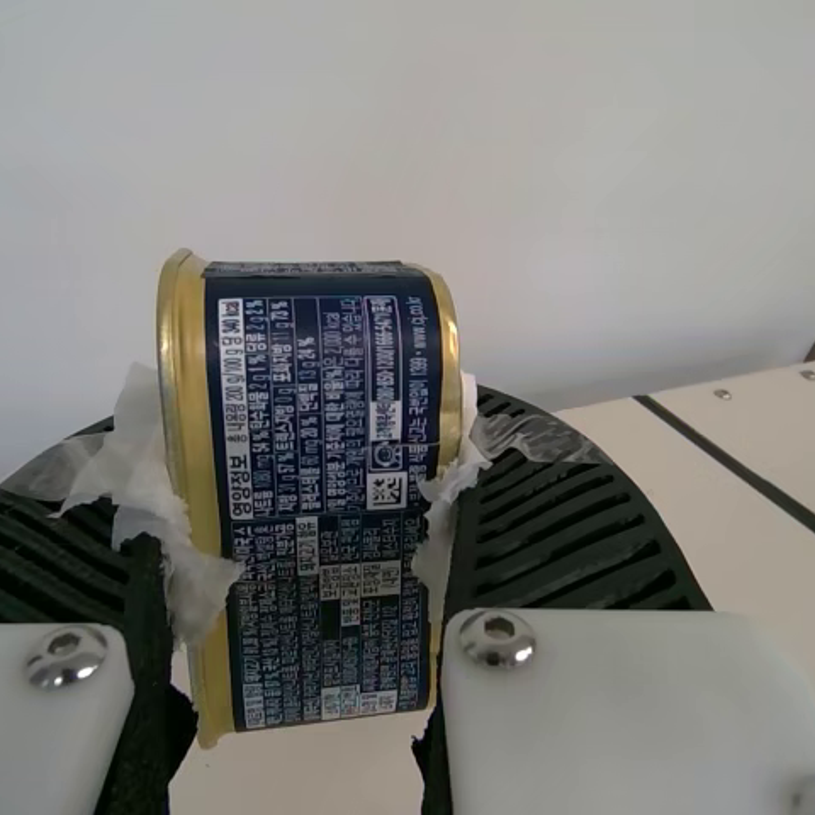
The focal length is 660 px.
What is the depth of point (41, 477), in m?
0.101
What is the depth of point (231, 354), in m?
0.098
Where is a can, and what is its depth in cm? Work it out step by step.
Location: (326, 494)
Opposite edges: (182, 500), (436, 476)
Apparent size = √((436 - 182)² + (500 - 476)²) = 255 px
Physical size ≈ 4.0 cm
Depth = focal length × physical size / apparent size = 660 × 4.0 / 255 = 10.4 cm
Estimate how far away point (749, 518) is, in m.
0.449
